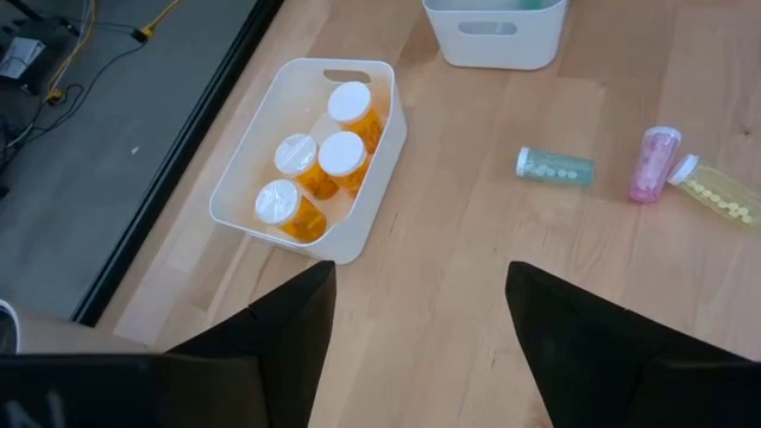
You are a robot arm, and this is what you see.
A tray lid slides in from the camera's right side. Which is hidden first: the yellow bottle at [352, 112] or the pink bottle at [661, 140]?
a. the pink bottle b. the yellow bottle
a. the pink bottle
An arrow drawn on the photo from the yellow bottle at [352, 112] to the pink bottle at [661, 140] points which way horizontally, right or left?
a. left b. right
b. right
